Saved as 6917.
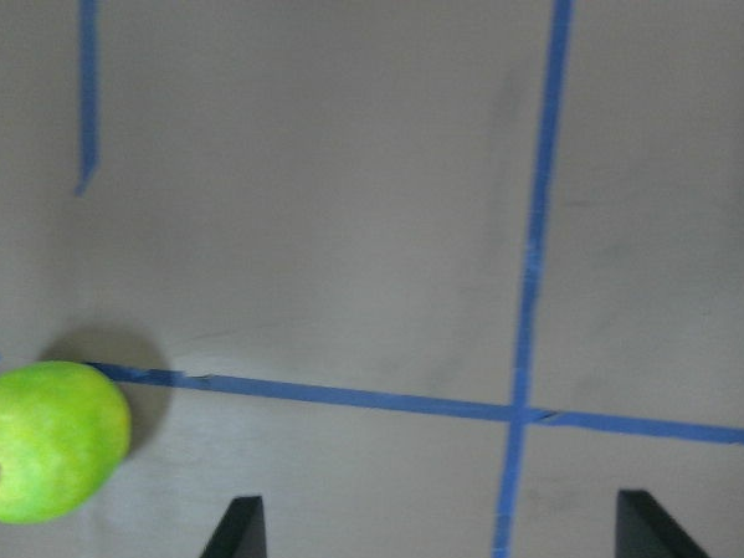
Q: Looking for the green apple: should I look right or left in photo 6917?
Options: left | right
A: left
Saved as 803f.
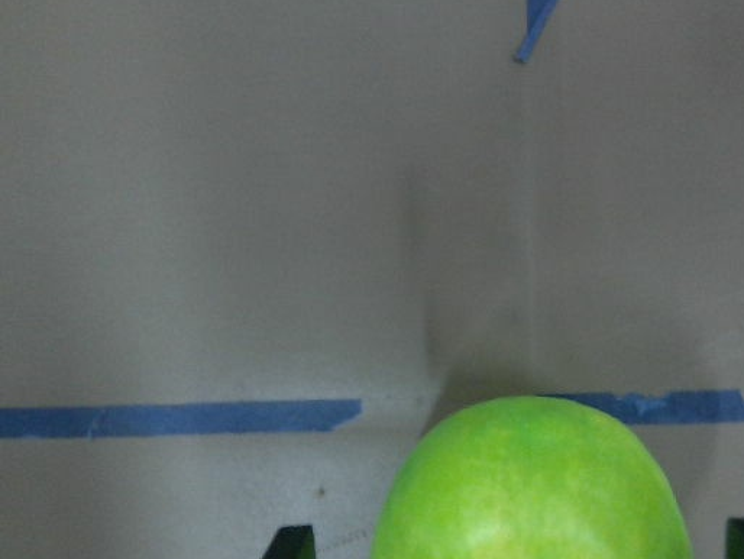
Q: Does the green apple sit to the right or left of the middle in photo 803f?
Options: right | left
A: right
